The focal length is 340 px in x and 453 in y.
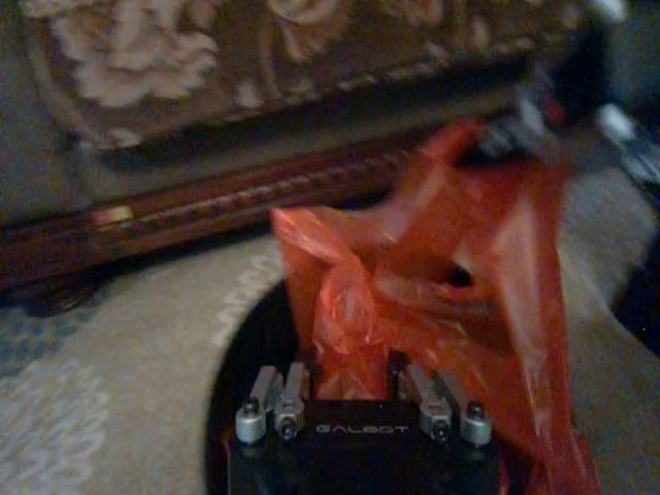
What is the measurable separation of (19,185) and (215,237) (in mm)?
354

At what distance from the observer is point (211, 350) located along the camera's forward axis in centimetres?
58.9

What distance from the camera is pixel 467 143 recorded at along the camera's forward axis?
0.686 feet

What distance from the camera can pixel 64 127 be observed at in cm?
49.8

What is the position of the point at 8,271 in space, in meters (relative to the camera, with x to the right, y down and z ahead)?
(-0.589, 0.028, 0.600)

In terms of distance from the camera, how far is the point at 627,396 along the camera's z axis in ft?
1.544

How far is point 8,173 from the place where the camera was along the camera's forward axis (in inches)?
21.50

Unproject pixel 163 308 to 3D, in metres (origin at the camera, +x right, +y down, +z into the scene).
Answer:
(-0.343, 0.087, 0.668)

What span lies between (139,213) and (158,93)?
0.702 feet

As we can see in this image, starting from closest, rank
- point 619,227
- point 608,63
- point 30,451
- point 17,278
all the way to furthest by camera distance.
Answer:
1. point 608,63
2. point 30,451
3. point 17,278
4. point 619,227

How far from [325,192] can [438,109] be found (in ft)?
0.896

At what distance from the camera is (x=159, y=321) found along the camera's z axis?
2.117ft

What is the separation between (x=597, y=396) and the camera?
0.475 metres

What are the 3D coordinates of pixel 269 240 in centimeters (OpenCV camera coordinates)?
(-15.4, -1.8, 79.1)

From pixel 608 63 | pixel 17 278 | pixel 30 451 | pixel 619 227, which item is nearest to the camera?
pixel 608 63

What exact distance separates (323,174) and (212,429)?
0.525m

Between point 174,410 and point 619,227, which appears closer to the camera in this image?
point 174,410

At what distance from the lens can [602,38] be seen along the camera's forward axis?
12.4cm

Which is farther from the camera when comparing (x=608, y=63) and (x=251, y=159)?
(x=251, y=159)

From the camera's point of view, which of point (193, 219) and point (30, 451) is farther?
point (193, 219)

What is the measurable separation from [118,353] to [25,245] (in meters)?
0.216

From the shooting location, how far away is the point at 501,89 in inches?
28.58

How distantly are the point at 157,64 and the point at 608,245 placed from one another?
855mm
